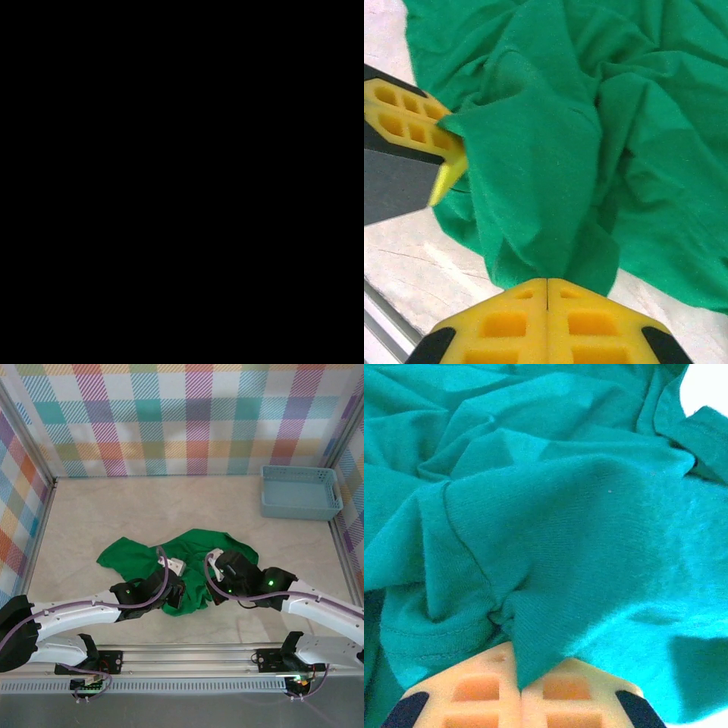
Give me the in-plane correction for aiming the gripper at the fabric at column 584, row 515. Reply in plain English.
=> Pointing the fingers straight at the fabric at column 584, row 515 calls for a shift of 1.4 centimeters right and 4.9 centimeters up.
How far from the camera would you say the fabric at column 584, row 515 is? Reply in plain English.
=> Looking through the camera, the fabric at column 584, row 515 is about 6.7 centimeters away.
